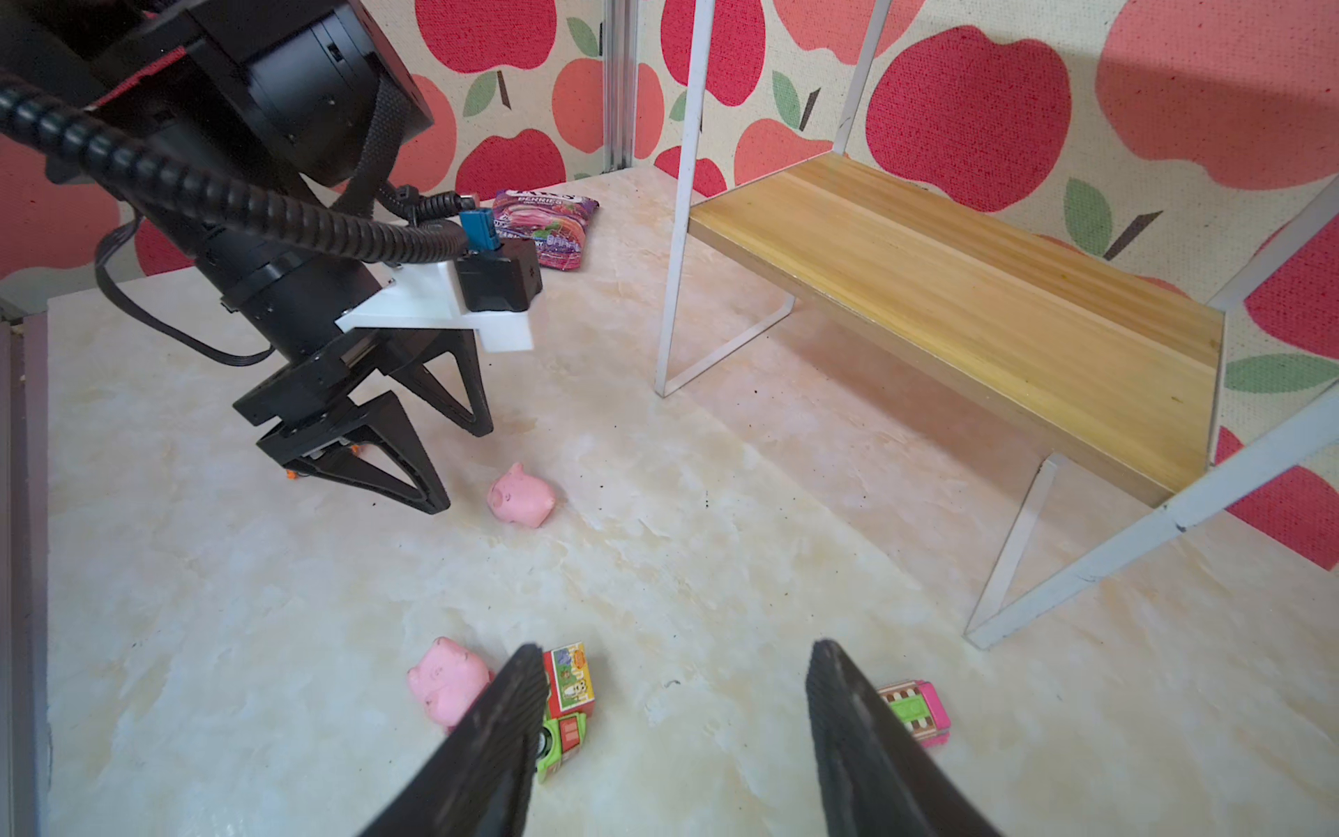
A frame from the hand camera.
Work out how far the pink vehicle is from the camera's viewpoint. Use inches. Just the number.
9.6
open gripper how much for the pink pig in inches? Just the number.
1.8
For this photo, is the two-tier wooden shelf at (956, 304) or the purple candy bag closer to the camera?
two-tier wooden shelf
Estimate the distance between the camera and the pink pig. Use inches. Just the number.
12.7
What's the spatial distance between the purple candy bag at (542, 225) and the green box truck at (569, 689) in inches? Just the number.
18.1
